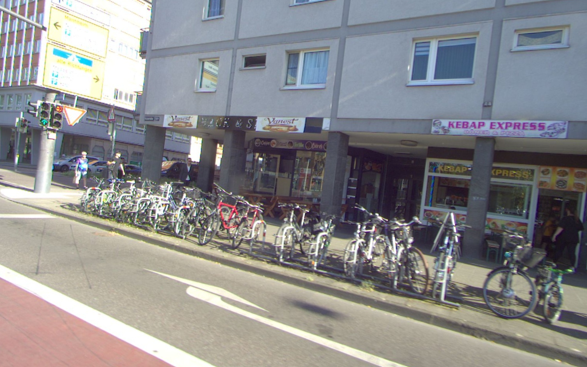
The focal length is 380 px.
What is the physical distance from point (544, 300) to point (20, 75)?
51788 millimetres

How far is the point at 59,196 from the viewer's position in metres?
13.3

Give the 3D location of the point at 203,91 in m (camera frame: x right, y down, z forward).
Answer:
(-3.55, -3.49, 15.12)

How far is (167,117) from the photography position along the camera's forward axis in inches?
639

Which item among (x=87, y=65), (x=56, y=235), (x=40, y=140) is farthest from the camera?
(x=40, y=140)

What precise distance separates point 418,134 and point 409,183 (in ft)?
31.5

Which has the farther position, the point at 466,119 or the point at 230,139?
the point at 230,139

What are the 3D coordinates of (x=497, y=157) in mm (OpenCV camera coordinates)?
(6345, -783, 12088)

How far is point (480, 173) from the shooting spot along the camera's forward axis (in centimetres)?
1014

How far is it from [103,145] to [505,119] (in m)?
47.2

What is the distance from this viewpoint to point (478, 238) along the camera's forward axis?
10.1m

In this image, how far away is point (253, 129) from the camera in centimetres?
1392

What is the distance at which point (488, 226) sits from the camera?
39.9 feet

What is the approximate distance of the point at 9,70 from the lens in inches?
1735

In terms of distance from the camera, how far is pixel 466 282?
24.3ft

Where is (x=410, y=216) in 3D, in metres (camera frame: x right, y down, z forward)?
(6.43, 1.76, 21.17)

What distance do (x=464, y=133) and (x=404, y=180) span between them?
9.32 metres

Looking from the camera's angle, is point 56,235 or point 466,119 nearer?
point 56,235

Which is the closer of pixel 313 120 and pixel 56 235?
pixel 56 235

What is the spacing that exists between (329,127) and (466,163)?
4.59 m

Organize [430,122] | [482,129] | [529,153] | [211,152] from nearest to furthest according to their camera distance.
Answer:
1. [482,129]
2. [430,122]
3. [529,153]
4. [211,152]

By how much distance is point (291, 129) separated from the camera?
13.0m

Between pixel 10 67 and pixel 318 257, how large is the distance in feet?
168
